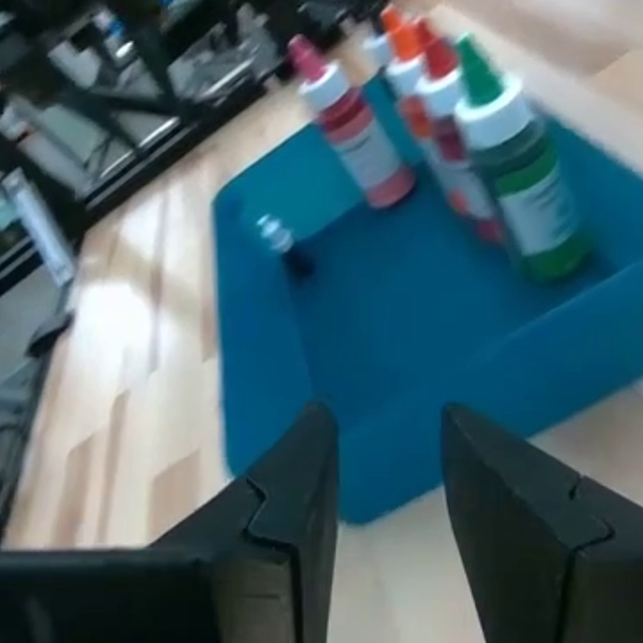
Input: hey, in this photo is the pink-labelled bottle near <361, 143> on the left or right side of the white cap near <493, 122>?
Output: Left.
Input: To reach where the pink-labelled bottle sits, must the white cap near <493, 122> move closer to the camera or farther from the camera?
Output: Farther.
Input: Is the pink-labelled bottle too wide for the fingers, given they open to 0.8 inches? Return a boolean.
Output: True
